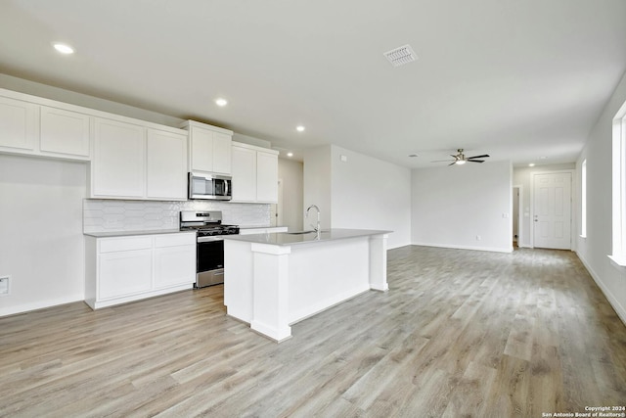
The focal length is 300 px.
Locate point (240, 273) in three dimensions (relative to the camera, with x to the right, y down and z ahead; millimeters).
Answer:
(-791, 701, 3215)

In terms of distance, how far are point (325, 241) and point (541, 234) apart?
30.2 feet

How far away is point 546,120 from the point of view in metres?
4.75

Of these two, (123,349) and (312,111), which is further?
(312,111)

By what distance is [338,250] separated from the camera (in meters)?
3.77

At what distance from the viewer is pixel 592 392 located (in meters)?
1.96

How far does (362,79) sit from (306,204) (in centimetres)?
389

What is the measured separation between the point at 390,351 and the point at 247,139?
4664 millimetres

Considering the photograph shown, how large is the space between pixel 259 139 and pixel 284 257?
3.88m

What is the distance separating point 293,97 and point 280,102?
0.85ft

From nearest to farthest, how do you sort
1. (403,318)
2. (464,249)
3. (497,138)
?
(403,318) < (497,138) < (464,249)

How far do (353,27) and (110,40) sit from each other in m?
2.10

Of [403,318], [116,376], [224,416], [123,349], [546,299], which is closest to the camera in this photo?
[224,416]

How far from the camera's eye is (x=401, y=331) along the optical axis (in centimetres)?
294

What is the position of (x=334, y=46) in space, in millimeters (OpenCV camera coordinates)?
(189, -1463, 2668)

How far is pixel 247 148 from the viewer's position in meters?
5.43

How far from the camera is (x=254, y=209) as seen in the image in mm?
5934

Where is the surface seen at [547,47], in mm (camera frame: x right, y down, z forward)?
(2093, -1442, 2646)

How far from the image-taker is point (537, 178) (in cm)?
925

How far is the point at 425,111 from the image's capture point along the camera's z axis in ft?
14.2

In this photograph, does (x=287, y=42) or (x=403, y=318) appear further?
(x=403, y=318)

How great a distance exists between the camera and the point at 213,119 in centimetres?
480

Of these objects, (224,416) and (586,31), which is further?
(586,31)
